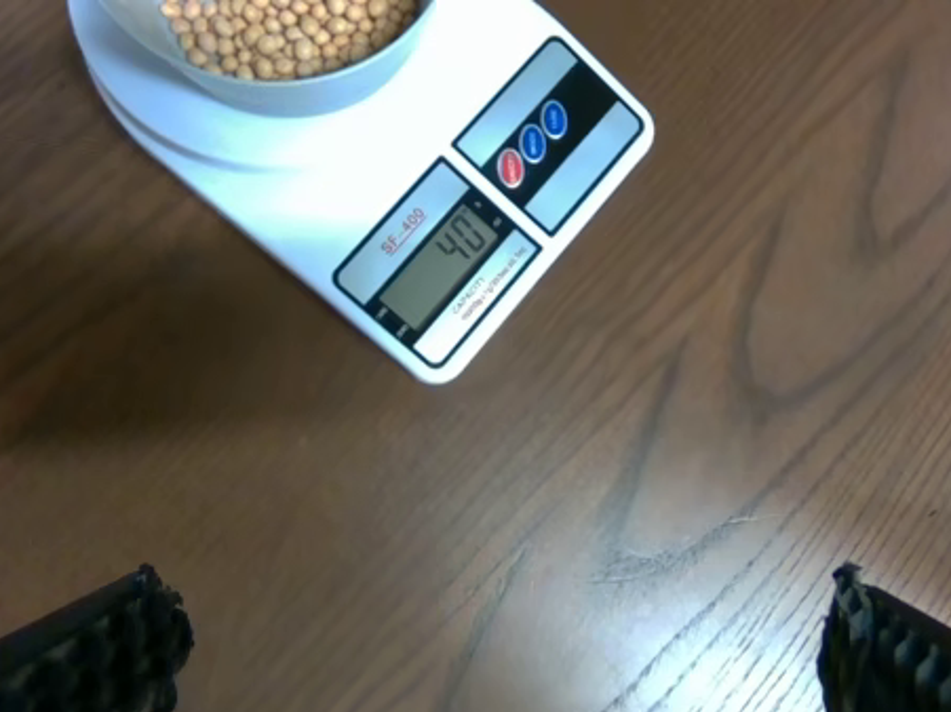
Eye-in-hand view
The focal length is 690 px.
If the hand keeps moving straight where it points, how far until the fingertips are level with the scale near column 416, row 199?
0.204 m
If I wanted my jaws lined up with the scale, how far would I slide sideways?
Left 0.036 m
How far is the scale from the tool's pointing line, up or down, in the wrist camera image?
Up 0.017 m
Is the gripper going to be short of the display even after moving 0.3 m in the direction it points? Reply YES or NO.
NO
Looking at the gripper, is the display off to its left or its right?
Left
